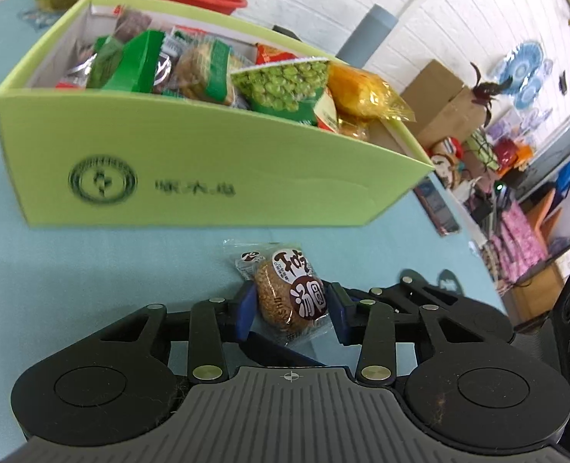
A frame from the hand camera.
Relative to the camera, is point (110, 83) nearer than the green box at (212, 174)?
yes
In this photo, does the walnut cake packet at (289, 297) lie less than 24 cm from the point the shot was taken from?
yes
How long would a straight line from point (191, 152) to the walnut cake packet at (289, 297) be?
8.4 cm
How far is point (384, 362) from where the picture was taken?
6.6 cm
